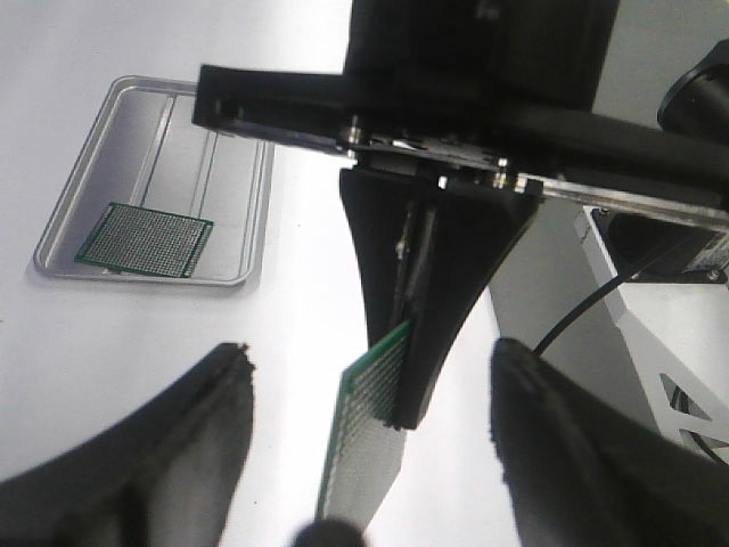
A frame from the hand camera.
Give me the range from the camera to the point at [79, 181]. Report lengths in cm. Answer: 43.1 centimeters
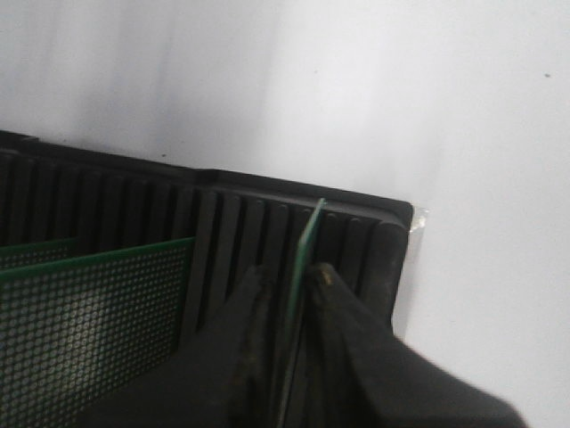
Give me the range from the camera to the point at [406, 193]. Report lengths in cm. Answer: 19.3 centimeters
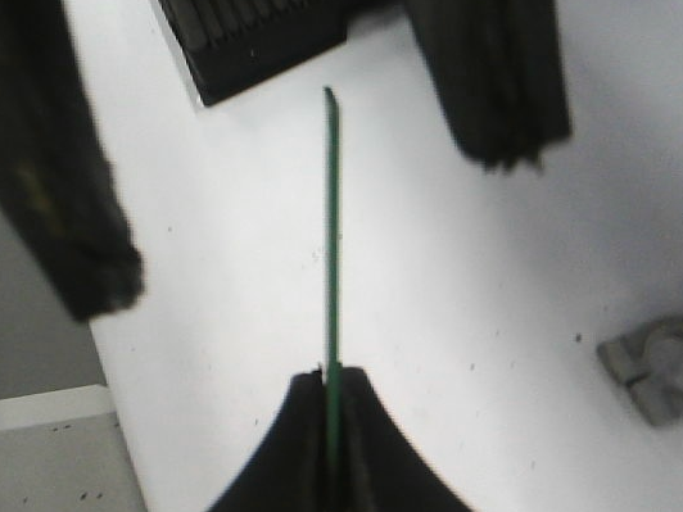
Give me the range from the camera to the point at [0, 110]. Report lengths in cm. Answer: 9.5 centimeters
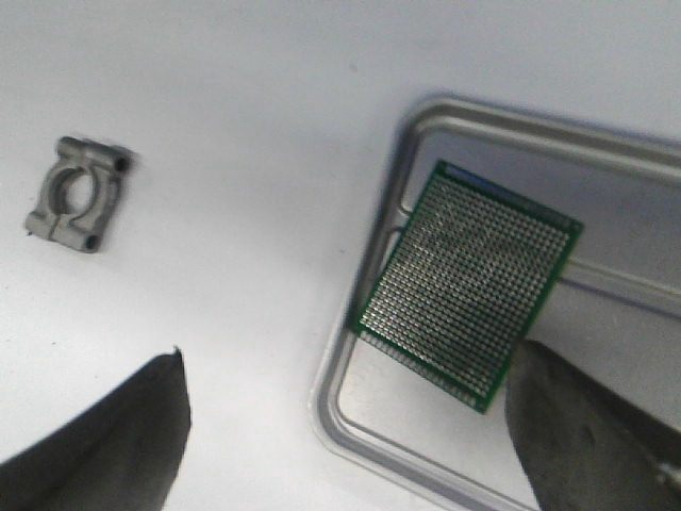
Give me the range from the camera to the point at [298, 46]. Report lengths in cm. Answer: 22.6 centimeters
